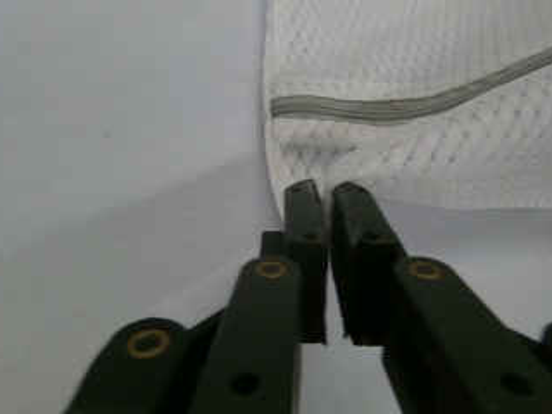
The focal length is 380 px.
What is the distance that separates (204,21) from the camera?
0.162 m

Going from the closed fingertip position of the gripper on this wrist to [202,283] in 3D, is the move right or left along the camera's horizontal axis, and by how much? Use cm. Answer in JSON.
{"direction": "left", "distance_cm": 3.8}

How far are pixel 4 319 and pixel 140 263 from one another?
0.133 ft

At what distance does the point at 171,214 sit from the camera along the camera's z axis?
135 millimetres

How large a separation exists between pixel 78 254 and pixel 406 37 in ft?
0.579

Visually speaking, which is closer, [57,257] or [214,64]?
[57,257]

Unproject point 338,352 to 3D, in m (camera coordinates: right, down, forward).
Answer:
(0.023, 0.054, 0.137)

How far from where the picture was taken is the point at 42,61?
13.7 cm

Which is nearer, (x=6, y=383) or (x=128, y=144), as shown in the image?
(x=6, y=383)

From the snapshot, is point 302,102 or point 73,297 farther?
point 302,102

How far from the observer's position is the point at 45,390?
4.33 inches

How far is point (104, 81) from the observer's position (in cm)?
14.1

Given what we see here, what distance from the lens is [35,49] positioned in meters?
0.137

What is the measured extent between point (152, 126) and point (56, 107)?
3.3 cm

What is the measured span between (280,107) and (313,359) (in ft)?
0.325

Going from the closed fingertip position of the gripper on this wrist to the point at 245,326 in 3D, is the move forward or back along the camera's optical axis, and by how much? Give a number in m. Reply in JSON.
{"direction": "back", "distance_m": 0.051}

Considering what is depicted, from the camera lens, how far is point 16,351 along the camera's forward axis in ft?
0.363

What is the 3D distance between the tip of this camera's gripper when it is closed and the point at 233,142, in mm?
56

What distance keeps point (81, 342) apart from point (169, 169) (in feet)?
0.207

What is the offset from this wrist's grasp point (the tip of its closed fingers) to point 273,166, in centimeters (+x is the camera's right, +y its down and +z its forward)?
(-1.4, -1.8, 3.5)

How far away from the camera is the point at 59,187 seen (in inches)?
4.97

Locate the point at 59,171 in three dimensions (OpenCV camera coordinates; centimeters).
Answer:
(-7.3, -1.2, 12.8)

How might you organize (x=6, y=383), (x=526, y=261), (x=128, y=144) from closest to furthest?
1. (x=6, y=383)
2. (x=128, y=144)
3. (x=526, y=261)

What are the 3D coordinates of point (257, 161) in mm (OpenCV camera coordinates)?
(-7, -18, 149)

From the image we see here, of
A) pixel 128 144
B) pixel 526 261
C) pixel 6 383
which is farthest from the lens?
pixel 526 261

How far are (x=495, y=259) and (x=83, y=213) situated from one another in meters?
0.174

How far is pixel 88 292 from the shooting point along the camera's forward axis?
120mm
